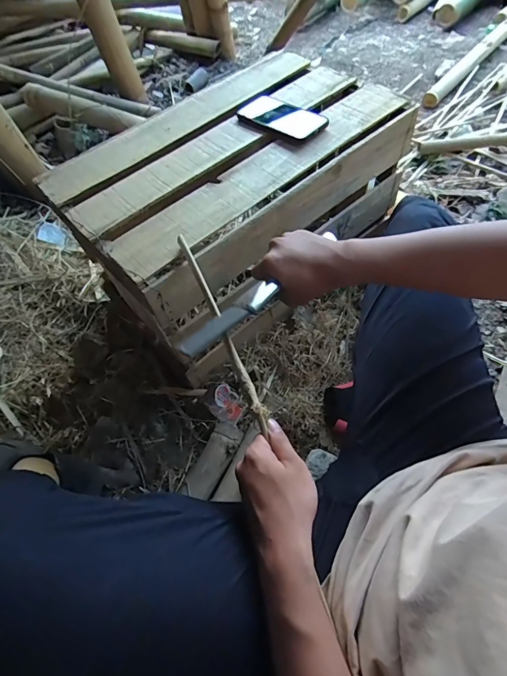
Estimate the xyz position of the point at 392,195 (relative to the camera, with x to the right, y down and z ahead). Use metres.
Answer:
(0.301, -0.307, 0.804)

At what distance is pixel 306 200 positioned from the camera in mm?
606

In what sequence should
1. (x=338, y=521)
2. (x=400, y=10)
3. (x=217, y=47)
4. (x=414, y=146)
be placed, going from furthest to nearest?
1. (x=400, y=10)
2. (x=217, y=47)
3. (x=414, y=146)
4. (x=338, y=521)

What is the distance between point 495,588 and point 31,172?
1.383 m

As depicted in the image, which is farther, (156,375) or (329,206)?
(156,375)

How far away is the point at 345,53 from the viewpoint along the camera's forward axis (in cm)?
162.8

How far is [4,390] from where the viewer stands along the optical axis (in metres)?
0.812

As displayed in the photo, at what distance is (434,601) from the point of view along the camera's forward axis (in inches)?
9.73

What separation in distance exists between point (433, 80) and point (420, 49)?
27.1 centimetres

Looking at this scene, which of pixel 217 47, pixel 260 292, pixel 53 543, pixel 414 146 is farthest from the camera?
pixel 217 47

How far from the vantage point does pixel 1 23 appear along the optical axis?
1584mm

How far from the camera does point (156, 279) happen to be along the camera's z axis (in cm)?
51.3

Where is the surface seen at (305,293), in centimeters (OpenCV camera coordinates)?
(6.5, -5.7, 47.1)

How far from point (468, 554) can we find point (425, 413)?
0.730 feet

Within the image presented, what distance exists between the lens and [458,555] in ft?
0.821

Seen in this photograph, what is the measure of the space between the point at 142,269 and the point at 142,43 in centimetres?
176.1

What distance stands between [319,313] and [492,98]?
3.517 ft

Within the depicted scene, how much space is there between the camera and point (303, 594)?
0.296 metres

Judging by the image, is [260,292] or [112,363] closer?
[260,292]

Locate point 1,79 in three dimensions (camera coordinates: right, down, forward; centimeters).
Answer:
(-84.1, -86.2, 124.4)

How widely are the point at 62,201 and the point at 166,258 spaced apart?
25.0 cm

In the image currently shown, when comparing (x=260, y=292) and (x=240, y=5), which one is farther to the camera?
(x=240, y=5)

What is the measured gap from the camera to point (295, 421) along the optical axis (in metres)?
0.711
